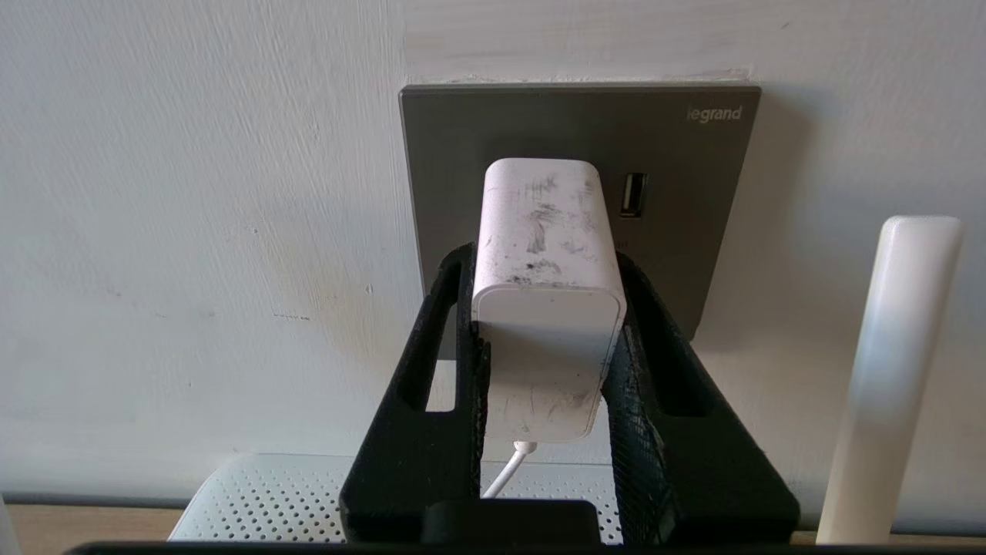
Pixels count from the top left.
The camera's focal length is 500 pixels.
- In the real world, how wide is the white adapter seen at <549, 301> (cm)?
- Approximately 3.0 cm.
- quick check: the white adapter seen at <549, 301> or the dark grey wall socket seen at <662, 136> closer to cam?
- The white adapter.
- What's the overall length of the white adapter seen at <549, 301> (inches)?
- Approximately 2.8 in.
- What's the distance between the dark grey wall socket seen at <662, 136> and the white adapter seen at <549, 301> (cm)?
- Approximately 6.1 cm.
